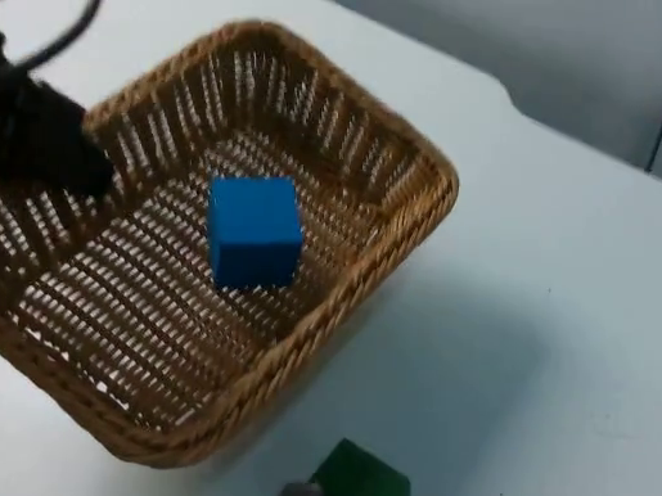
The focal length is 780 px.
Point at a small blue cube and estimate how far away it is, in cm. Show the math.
Location: (255, 230)
Endpoints: (253, 179), (255, 286)
Size in the image = √((255 − 253)² + (286 − 179)²) = 107 px
Real size ≈ 6.8 cm
Distance from the camera = focal length × real size / size in the image = 780 × 6.8 / 107 = 49.6 cm
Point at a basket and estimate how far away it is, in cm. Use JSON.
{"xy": [94, 296], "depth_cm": 49.9}
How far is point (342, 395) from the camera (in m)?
0.541
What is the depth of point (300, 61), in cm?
52.5
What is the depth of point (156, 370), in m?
0.481
